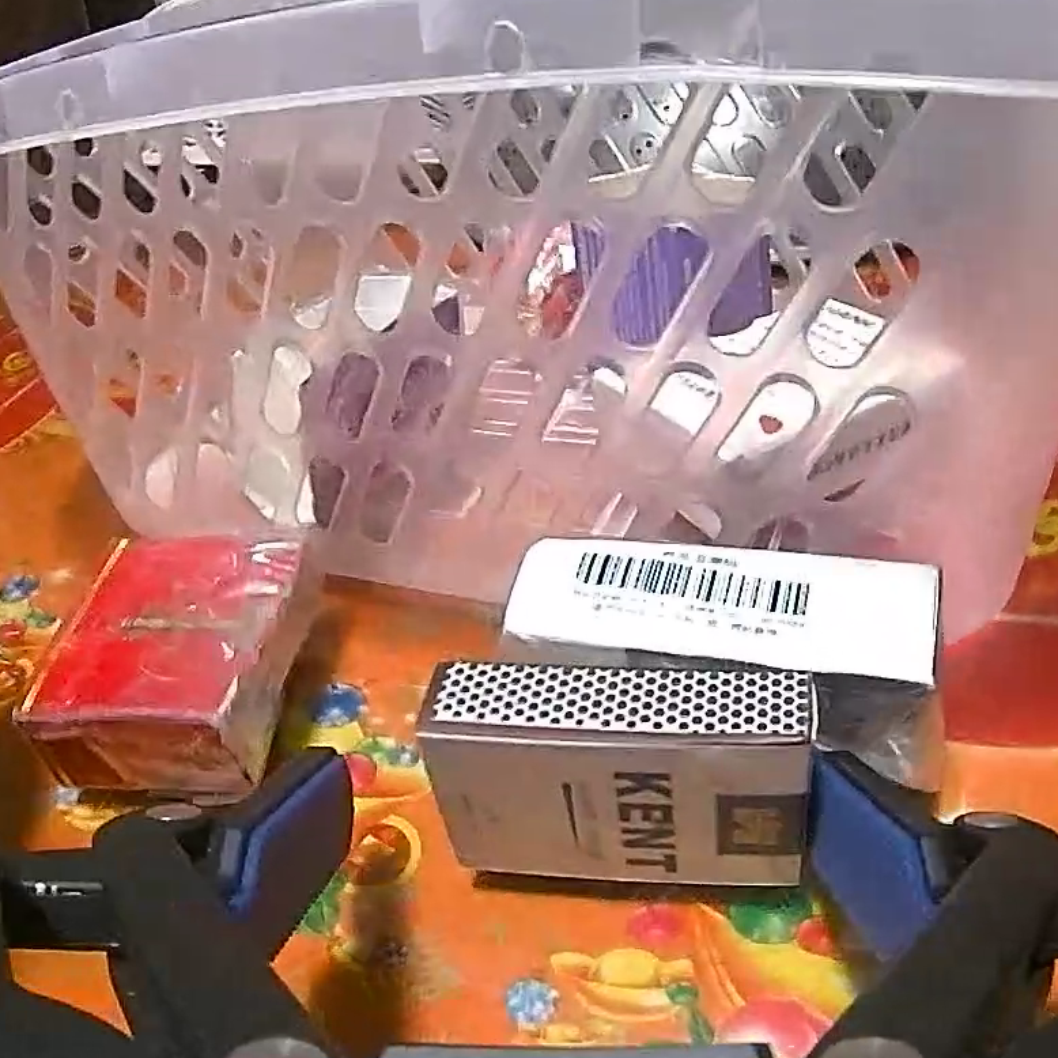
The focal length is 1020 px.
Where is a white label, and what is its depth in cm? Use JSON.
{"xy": [770, 608], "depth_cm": 16.0}
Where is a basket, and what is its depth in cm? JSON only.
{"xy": [717, 234], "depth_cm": 14.5}
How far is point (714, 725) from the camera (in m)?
0.137
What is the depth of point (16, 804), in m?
0.188
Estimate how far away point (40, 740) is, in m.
0.174
